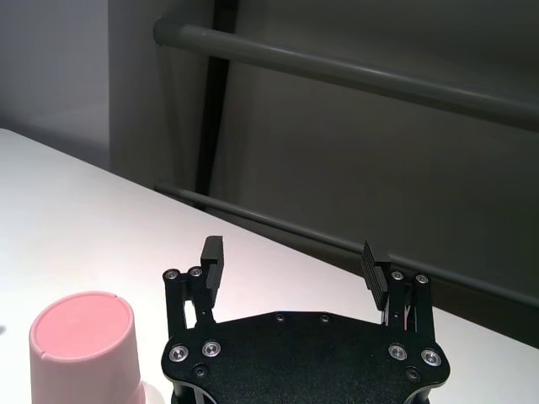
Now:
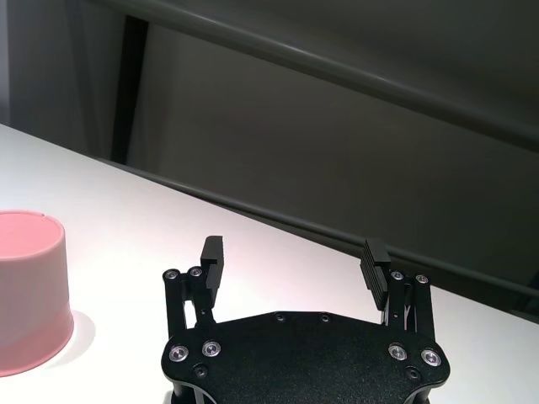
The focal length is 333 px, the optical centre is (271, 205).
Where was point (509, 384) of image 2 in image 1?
out of view
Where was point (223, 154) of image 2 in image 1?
[300, 184]
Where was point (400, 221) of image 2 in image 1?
[505, 257]
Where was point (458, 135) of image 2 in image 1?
out of view
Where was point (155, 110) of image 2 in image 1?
[234, 144]
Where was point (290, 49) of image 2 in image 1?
[371, 77]
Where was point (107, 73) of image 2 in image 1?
[191, 112]
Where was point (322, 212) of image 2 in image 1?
[409, 245]
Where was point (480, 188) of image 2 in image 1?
out of view
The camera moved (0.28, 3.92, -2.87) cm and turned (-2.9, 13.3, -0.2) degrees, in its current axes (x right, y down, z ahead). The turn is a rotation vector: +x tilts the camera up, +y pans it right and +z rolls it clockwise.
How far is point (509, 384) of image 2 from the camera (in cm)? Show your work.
Same point in image 1: out of view, so can't triangulate
Depth by eye ≈ 33.2 cm
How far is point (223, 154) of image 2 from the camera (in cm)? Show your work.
Same point in image 1: (300, 184)
Lens distortion: small
Without the rotation = (300, 184) rotated by (2.9, -13.3, 0.2) degrees = (222, 167)
Disparity in y = 167 - 154 = 13 px
Pixels from centre = 167 - 205 = -38 px
Depth = (focal length × move down - pixels from centre × move ahead) / disparity = (333 × 3.92 - (-38) × (-2.87)) / 13 = (1305.36 - 109.06) / 13 = 1196.3 / 13 = 92.0 cm
